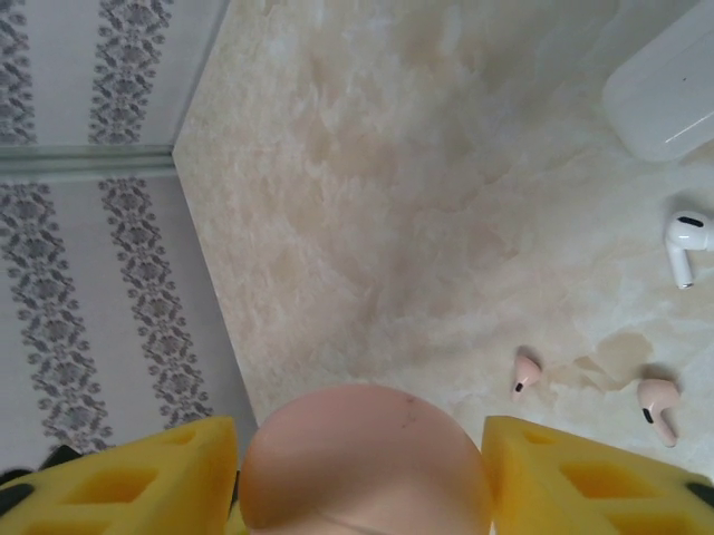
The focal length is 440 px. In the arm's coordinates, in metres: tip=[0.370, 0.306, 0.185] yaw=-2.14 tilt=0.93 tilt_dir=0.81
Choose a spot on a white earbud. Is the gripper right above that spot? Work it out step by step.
White earbud: at (683, 243)
Where the gripper would land: (360, 437)
Gap right in the picture: about 0.006 m
Gap up in the picture: about 0.020 m
Picture right, in the arm's axes = (cos(yaw), sin(yaw)) = (cos(-2.14), sin(-2.14)) = (-0.539, -0.842)
Picture up, in the arm's axes = (-sin(yaw), cos(yaw)) = (0.842, -0.539)
Move = gap right * picture right + gap up * picture up = 0.006 * (-0.539, -0.842) + 0.020 * (0.842, -0.539) = (0.014, -0.016) m
New position = tip + move = (0.370, 0.306) + (0.014, -0.016) = (0.384, 0.290) m
Length of the move = sqrt(0.014^2 + (-0.016)^2) = 0.021 m
Lined up (within 0.02 m)? 0.021 >= 0.02, so no
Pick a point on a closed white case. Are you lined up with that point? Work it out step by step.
Closed white case: at (669, 89)
Where the gripper would land: (360, 437)
Gap right in the picture: about -0.005 m (measured parallel to the ground, though from here the point appears right of the landing spot)
Gap up in the picture: about 0.079 m
Picture right, in the arm's axes = (cos(yaw), sin(yaw)) = (cos(-2.14), sin(-2.14)) = (-0.539, -0.842)
Picture up, in the arm's axes = (-sin(yaw), cos(yaw)) = (0.842, -0.539)
Move = gap right * picture right + gap up * picture up = -0.005 * (-0.539, -0.842) + 0.079 * (0.842, -0.539) = (0.069, -0.038) m
New position = tip + move = (0.370, 0.306) + (0.069, -0.038) = (0.439, 0.268) m
Length of the move = sqrt(0.069^2 + (-0.038)^2) = 0.079 m
Lined up (within 0.02 m)? 0.079 >= 0.02, so no
